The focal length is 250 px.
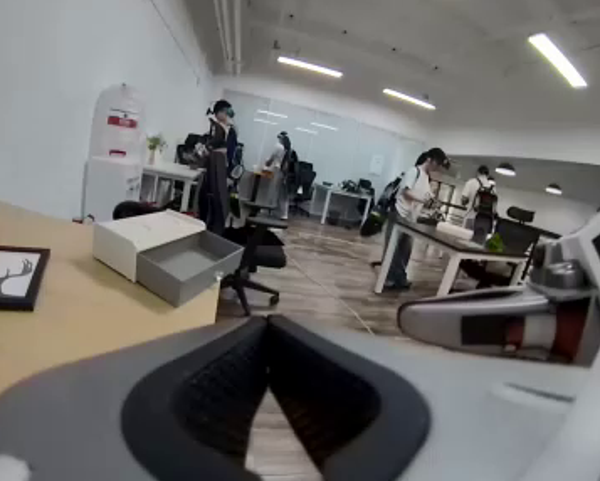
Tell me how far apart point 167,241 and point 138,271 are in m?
0.097

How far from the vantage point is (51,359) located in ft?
0.709

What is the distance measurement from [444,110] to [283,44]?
3796 mm

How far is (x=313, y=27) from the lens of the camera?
11.995 feet

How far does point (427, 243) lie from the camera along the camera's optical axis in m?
1.955

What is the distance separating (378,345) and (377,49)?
5612mm

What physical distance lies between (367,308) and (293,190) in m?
3.092

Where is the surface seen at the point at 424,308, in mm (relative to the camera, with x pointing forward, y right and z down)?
(181, 90, 51)

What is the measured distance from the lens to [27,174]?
2.390 feet

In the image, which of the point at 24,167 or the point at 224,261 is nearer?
the point at 224,261

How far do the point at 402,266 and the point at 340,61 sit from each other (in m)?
4.111

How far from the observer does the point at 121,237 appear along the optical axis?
41.5cm

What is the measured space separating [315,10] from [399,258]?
4.069 metres

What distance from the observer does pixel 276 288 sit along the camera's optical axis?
216.7cm

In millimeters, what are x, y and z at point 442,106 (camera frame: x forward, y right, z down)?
(4899, 3302, -2828)

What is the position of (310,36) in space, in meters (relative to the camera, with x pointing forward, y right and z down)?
(3.799, 0.320, -3.757)

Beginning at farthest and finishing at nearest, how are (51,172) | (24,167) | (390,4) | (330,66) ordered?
(330,66) > (390,4) > (51,172) > (24,167)

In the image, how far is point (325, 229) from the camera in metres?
4.603

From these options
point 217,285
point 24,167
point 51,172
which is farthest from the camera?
point 51,172

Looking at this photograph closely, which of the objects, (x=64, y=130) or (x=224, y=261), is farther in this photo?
(x=64, y=130)

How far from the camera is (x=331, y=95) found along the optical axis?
4.690 meters

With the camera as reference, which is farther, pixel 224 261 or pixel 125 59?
pixel 125 59

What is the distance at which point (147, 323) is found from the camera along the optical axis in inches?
13.86
